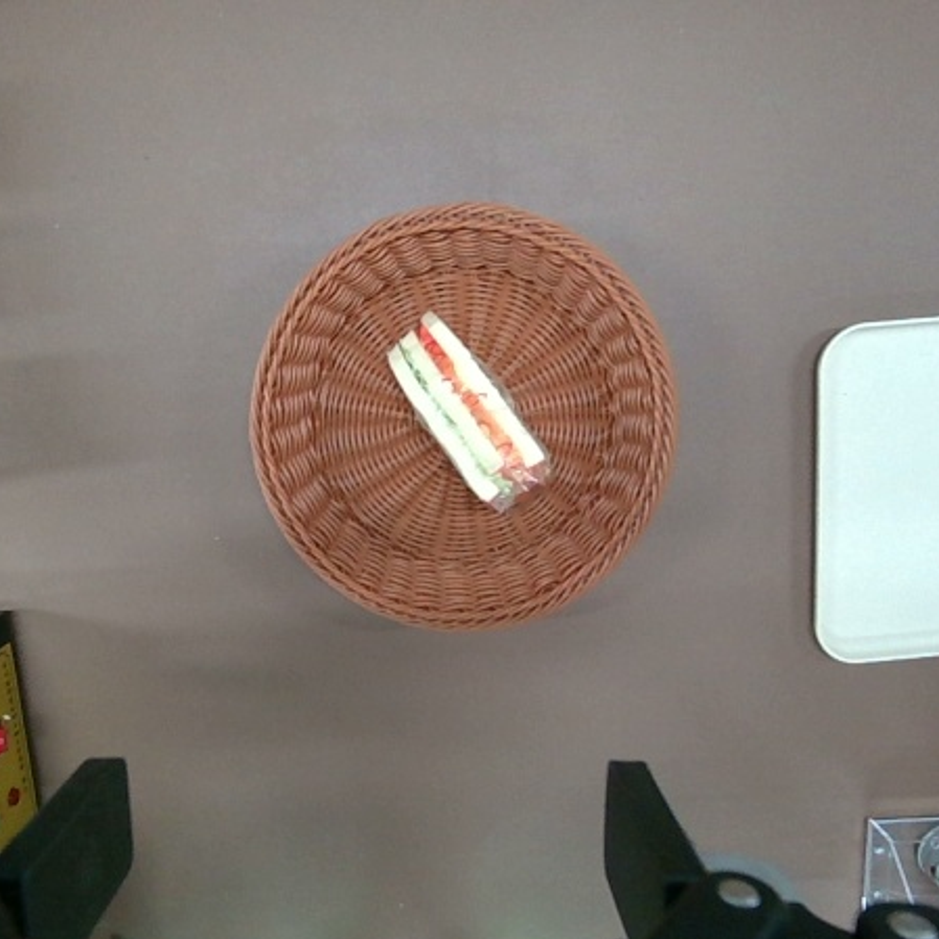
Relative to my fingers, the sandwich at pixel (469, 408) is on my right.
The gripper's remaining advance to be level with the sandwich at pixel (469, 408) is 368 millimetres.
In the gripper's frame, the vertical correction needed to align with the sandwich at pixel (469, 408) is 58 millimetres up.
